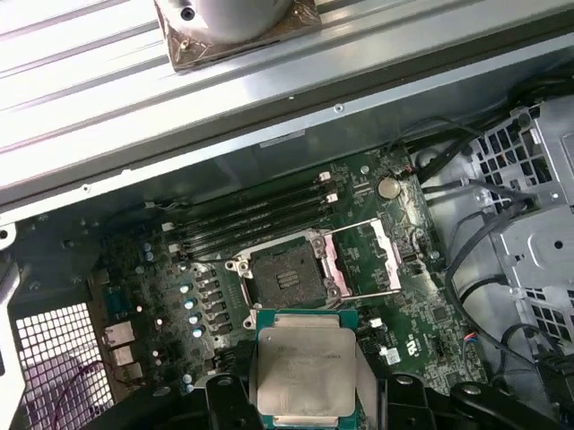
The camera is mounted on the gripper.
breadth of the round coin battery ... 2.0 cm.
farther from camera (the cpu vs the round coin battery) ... The round coin battery.
